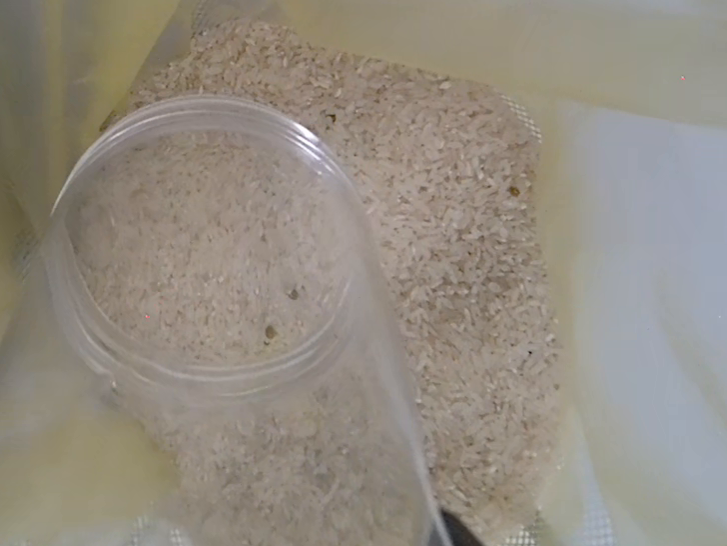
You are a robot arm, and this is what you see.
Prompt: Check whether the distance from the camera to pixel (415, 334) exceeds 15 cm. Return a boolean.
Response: True

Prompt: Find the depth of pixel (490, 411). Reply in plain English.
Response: That's 29 cm.

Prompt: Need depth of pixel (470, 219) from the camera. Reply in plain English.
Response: Somewhere near 28 cm.

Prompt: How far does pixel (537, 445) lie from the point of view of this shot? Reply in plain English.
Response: Somewhere near 29 cm.

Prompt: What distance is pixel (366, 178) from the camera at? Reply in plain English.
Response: 28 cm from the camera.

